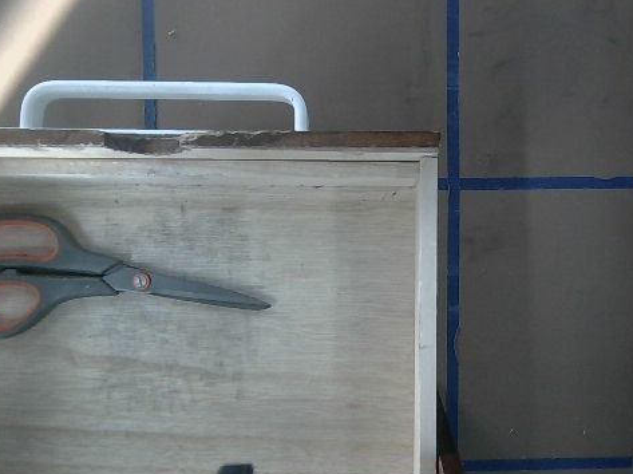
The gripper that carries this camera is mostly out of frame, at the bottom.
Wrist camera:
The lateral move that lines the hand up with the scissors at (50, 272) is 228 millimeters left.
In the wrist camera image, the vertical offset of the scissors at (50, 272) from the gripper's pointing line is 19 millimeters up.
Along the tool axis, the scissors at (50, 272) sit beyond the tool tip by 226 millimeters.
